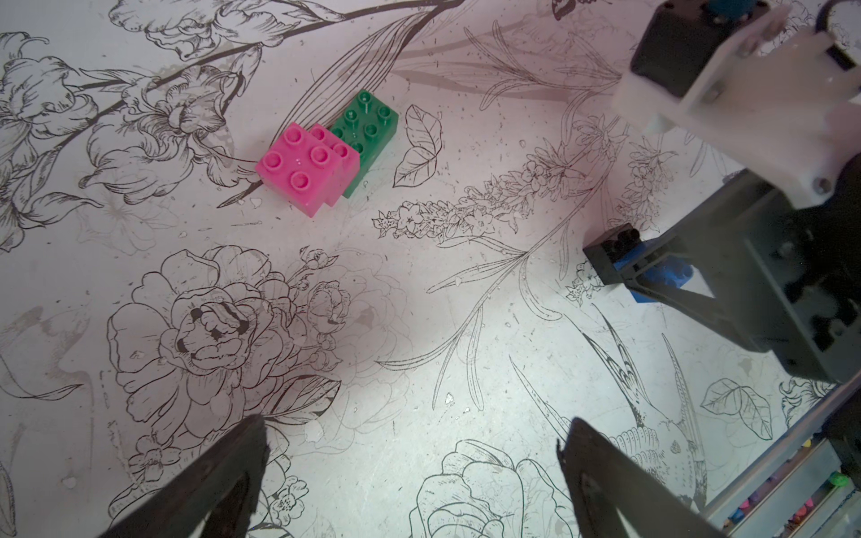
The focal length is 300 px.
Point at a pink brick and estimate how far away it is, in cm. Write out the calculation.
Pixel: (297, 165)
Opposite edges: (285, 196), (326, 144)
Span in the image = √((326 − 285)² + (196 − 144)²) = 66 px
Physical span ≈ 3.2 cm
Depth = focal length × physical span ÷ span in the image = 300 × 3.2 ÷ 66 = 14.5 cm
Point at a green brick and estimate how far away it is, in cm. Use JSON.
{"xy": [369, 123], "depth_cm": 20.2}
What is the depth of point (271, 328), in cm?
19.3
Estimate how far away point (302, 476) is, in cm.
18.2
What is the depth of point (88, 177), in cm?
19.1
